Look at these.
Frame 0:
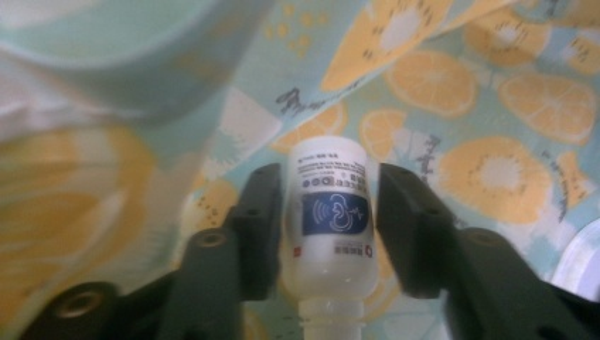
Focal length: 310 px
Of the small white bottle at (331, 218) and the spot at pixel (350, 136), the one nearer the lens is the small white bottle at (331, 218).
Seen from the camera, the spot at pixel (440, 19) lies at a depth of 0.17 m.
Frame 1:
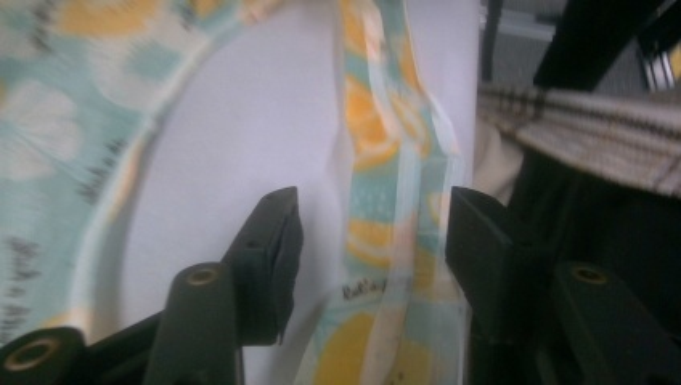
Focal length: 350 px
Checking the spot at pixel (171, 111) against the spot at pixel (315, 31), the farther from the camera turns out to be the spot at pixel (315, 31).
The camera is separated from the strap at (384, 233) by 0.11 m.
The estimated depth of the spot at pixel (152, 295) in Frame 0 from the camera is 0.06 m.
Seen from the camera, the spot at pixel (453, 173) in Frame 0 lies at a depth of 0.14 m.
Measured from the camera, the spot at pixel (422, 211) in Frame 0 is 0.07 m away.
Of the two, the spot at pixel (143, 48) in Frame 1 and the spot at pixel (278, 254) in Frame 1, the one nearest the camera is the spot at pixel (278, 254) in Frame 1.
